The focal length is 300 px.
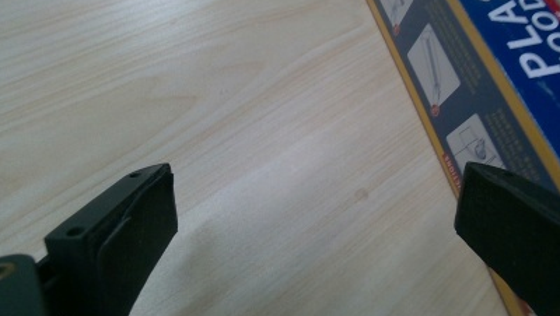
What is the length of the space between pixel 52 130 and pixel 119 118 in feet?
0.09

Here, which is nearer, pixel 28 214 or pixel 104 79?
pixel 28 214

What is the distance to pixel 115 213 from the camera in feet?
0.22

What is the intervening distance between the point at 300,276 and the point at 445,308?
0.06 m

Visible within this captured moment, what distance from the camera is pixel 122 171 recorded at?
0.14 meters

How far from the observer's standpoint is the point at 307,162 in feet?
0.48

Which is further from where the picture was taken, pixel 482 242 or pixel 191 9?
pixel 191 9

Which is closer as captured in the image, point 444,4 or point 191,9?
point 444,4

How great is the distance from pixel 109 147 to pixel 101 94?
0.098ft

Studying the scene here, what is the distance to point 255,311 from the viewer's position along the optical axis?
118 millimetres

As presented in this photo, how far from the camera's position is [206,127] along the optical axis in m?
0.15

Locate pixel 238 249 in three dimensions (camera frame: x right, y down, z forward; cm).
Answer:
(-1.7, 3.8, 12.7)

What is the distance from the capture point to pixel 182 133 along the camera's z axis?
14.5 cm

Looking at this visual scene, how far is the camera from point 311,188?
0.462 ft

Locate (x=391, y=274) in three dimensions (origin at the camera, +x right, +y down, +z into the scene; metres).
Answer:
(0.047, 0.050, 0.128)

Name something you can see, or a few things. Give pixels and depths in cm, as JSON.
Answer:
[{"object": "box", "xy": [494, 65], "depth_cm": 11.3}]

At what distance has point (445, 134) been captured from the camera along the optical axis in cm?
14.6

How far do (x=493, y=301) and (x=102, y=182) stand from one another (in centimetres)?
17.5
